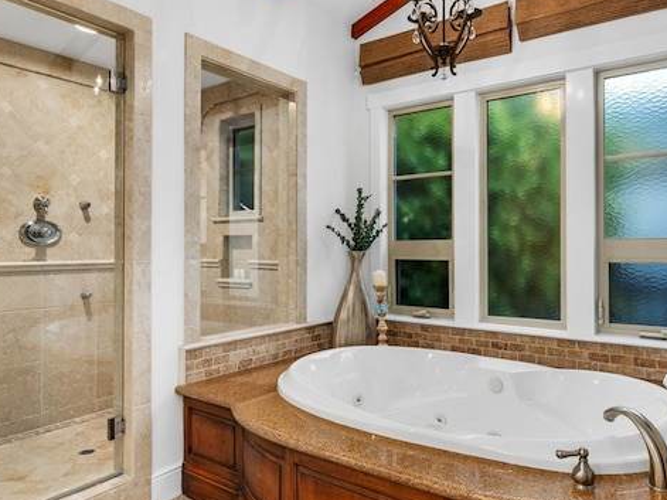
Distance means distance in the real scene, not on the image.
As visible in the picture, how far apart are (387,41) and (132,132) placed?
1.90 m

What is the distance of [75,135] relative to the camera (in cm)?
248

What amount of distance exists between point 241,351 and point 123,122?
1.36 meters

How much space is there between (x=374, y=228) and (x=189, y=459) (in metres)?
1.87

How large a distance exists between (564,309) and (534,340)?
0.82 ft

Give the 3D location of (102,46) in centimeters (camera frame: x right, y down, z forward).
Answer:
(-108, -96, 242)

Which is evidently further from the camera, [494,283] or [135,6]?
[494,283]

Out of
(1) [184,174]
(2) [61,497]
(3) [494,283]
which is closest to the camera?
(2) [61,497]

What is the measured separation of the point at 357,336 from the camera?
10.7ft

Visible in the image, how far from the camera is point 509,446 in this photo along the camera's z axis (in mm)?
1598

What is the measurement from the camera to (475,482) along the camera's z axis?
1478 mm

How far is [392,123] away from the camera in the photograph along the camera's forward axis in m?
3.63

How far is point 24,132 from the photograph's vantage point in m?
2.37

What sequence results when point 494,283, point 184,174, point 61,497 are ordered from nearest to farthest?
point 61,497 < point 184,174 < point 494,283

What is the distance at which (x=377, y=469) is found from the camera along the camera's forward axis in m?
1.61

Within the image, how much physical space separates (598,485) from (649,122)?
2.02 m

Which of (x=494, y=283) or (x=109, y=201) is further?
(x=494, y=283)

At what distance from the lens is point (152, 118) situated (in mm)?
2501

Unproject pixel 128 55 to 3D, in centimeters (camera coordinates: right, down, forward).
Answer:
(-97, -93, 245)

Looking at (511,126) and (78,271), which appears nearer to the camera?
(78,271)

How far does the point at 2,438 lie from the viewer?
7.79ft

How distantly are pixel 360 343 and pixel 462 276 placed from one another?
0.79 meters

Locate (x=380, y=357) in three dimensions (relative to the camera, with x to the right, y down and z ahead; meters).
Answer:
(0.28, 0.64, 2.97)
